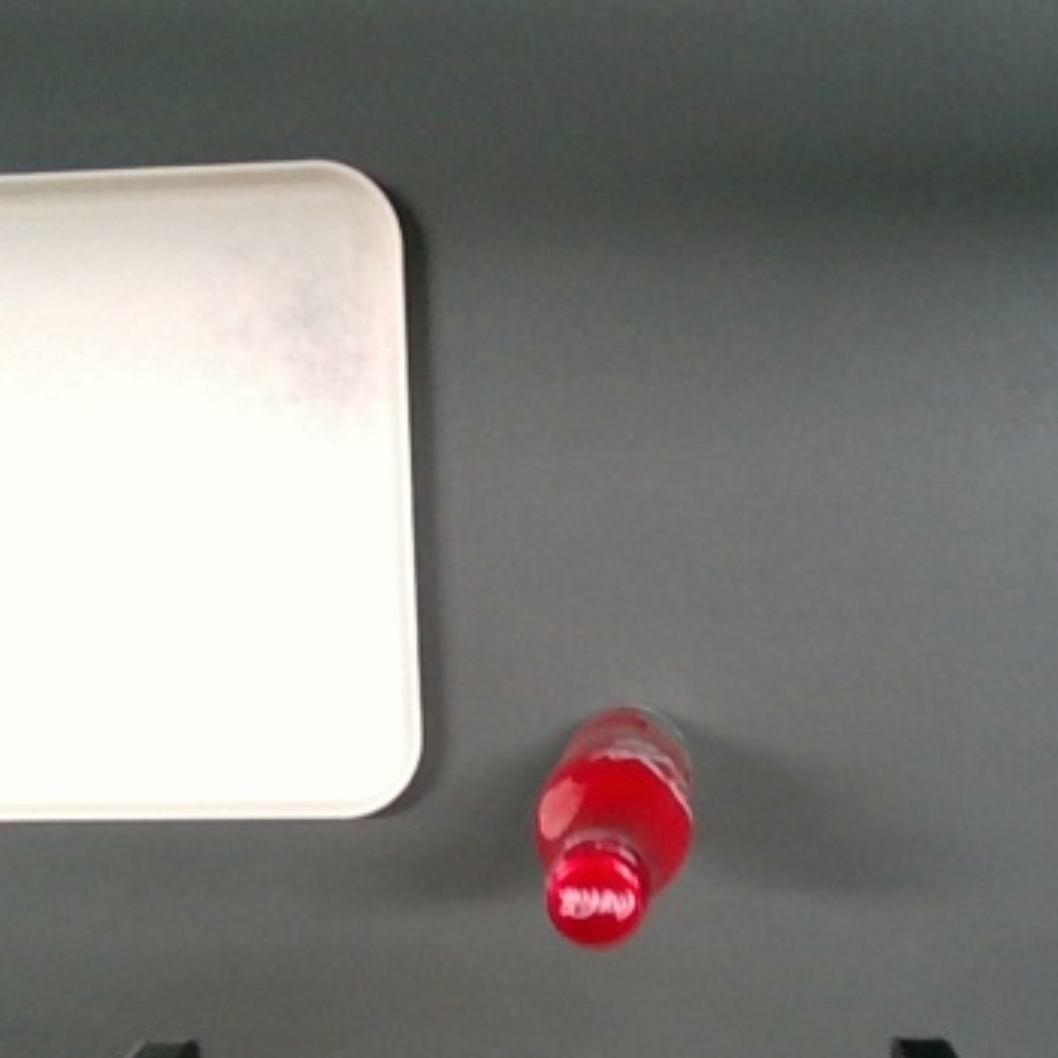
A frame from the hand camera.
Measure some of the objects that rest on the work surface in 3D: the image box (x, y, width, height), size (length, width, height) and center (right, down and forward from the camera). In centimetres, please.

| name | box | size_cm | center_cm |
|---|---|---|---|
| red plastic bottle | [538, 707, 154, 239] | [4.5, 4.2, 18.4] | [3.2, 8.7, 39.0] |

